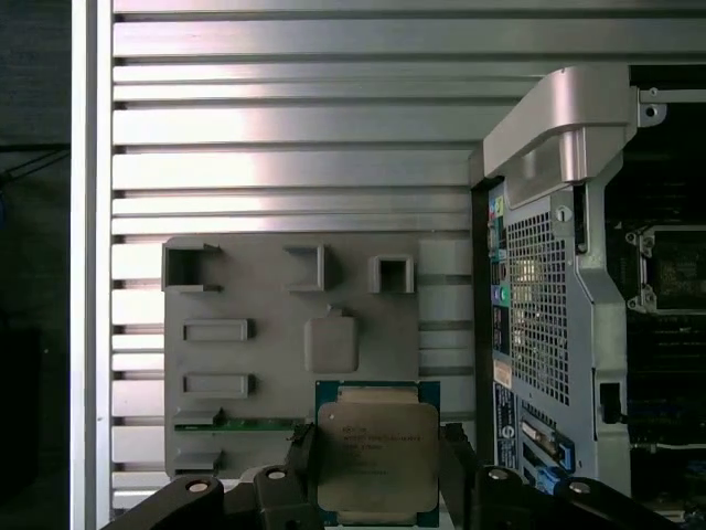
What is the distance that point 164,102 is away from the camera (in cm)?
38.8

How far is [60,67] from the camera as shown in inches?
49.40

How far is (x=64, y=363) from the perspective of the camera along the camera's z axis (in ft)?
3.95

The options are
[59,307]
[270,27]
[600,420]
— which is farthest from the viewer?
[59,307]

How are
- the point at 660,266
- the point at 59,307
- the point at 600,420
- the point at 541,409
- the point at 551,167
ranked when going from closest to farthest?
the point at 600,420, the point at 551,167, the point at 541,409, the point at 660,266, the point at 59,307

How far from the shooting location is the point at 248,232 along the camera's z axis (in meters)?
0.39

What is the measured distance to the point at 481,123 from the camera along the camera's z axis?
0.39 m

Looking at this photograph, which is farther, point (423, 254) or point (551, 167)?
point (423, 254)

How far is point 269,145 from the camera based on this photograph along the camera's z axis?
0.39 meters

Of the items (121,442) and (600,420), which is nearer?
(600,420)

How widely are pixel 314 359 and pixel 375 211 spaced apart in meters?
0.18

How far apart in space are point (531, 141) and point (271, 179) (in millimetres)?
221

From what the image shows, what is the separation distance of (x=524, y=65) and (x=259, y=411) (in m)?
0.38

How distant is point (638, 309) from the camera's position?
14.30 inches

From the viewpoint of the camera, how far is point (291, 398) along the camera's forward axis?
0.37m

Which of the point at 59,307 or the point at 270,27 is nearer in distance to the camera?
the point at 270,27

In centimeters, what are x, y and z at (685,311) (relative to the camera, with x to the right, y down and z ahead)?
(28.1, 3.6, 36.3)

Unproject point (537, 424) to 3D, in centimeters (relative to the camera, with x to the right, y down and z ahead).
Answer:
(13.4, 11.1, 31.3)

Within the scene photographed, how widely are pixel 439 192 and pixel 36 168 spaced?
1166mm

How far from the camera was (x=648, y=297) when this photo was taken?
361mm

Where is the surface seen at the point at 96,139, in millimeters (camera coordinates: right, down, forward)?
(-229, -117, 390)

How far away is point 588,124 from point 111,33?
40.1cm
